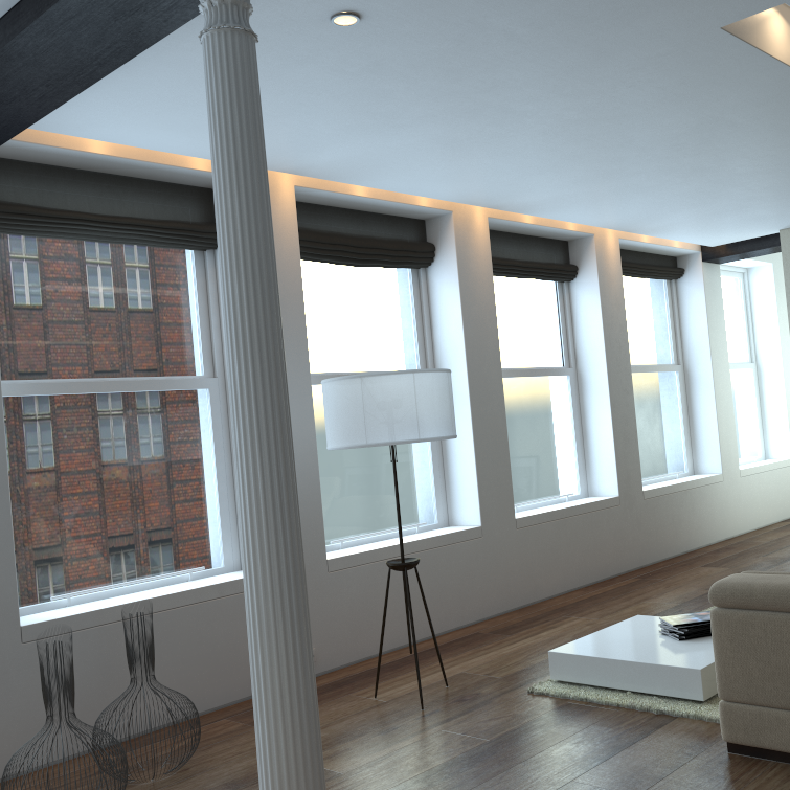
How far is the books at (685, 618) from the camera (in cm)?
506.3
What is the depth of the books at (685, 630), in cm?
506.2
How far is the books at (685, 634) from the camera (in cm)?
506.1
